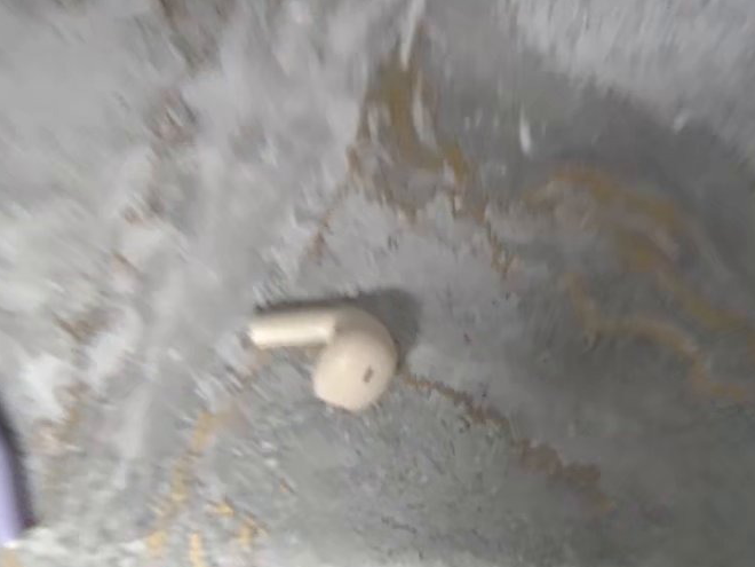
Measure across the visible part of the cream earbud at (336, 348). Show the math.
True size ≈ 2.5 cm
Opposite edges: (289, 310), (384, 388)
Apparent size = √((384 - 289)² + (388 - 310)²) = 123 px
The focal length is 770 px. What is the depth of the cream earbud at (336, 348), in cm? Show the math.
Distance = focal length · true size / apparent size = 770 · 2.5 / 123 = 15.7 cm
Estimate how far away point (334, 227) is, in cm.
16.2
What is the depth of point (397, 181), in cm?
16.2
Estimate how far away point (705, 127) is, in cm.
15.6
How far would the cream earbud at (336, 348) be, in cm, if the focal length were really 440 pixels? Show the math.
Distance = focal length · true size / apparent size = 440 · 2.5 / 123 = 8.9 cm
